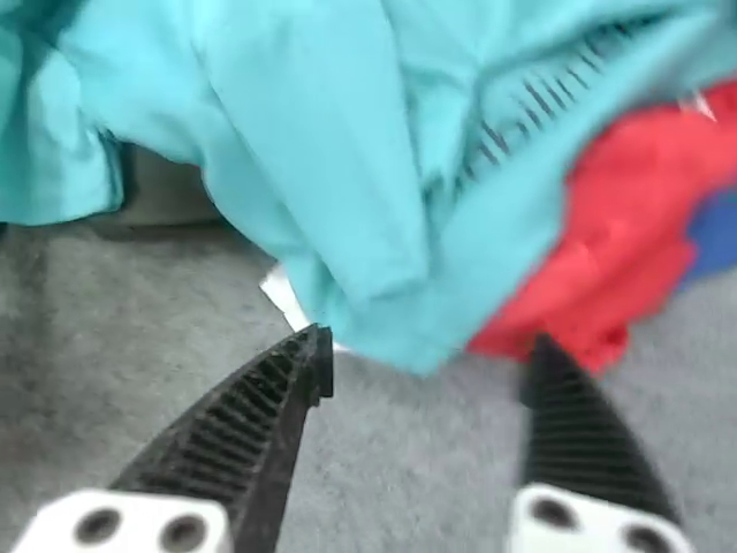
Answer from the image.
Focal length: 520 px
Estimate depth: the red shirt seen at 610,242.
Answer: 19.8 cm.
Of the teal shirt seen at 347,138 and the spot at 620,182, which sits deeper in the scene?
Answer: The spot at 620,182.
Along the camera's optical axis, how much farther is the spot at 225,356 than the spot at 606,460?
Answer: 17.0 cm.
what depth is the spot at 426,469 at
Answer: 27.2 cm.
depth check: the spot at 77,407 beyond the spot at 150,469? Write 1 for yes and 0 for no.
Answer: 1
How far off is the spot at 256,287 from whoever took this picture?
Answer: 25.8 cm.
